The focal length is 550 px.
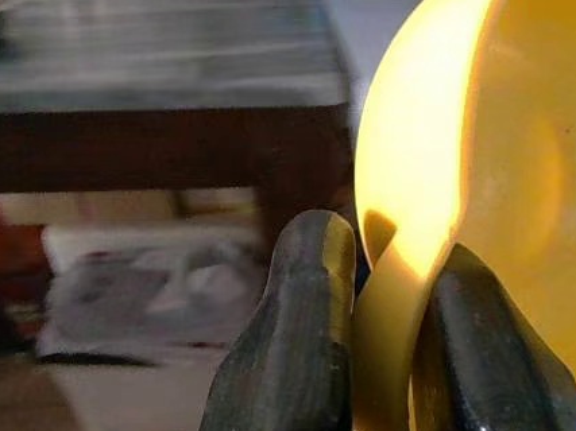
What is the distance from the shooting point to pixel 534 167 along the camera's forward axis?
0.518 ft

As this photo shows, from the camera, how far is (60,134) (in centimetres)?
39.6

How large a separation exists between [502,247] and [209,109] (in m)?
0.27

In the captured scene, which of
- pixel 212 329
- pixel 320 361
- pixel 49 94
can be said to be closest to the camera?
pixel 320 361

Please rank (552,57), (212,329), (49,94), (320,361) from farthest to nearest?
(212,329)
(49,94)
(552,57)
(320,361)

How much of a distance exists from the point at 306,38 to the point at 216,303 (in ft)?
1.68

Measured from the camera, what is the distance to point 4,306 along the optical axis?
1114mm

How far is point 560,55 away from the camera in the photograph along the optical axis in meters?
0.15

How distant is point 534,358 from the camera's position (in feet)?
0.20

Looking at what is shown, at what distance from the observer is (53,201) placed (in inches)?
38.10

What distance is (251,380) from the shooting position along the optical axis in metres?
0.06

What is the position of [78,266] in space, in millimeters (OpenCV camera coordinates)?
(-354, 85, 969)

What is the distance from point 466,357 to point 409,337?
11 millimetres

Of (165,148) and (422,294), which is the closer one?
(422,294)

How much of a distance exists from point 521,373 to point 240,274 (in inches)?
33.95

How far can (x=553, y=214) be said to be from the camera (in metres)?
0.16

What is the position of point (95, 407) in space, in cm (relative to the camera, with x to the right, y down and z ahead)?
(-31.0, 31.1, 92.0)

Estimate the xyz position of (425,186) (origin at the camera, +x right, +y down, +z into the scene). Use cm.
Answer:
(2.0, -0.4, 7.7)

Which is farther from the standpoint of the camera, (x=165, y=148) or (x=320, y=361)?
(x=165, y=148)

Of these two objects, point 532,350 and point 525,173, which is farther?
point 525,173

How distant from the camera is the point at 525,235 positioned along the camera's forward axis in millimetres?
158

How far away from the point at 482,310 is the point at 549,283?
0.11 metres

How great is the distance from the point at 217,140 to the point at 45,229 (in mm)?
715
